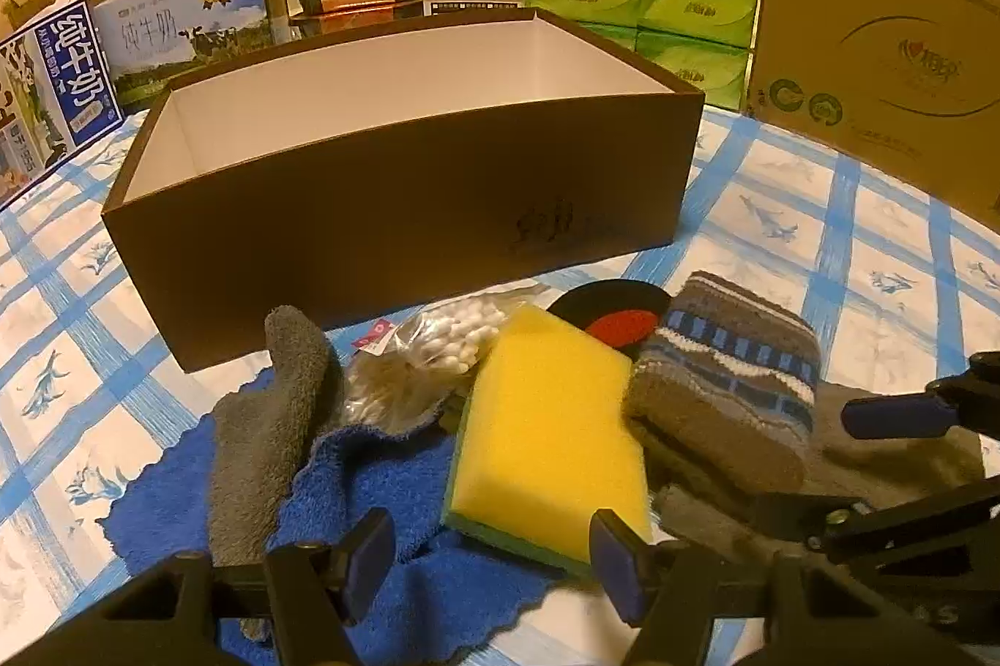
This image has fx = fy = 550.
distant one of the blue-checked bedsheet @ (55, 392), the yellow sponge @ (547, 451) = The blue-checked bedsheet
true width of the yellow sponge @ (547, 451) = 7.3 centimeters
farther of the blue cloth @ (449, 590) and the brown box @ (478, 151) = The brown box
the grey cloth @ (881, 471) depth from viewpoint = 21.6 centimeters
